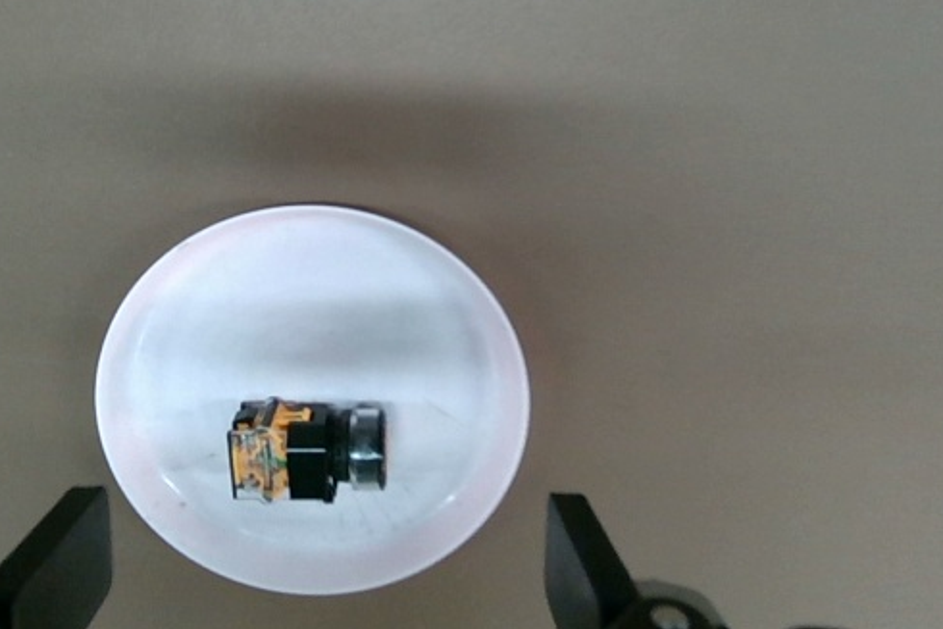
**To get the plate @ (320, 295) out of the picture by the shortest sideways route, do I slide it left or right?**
left

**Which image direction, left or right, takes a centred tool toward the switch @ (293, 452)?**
left

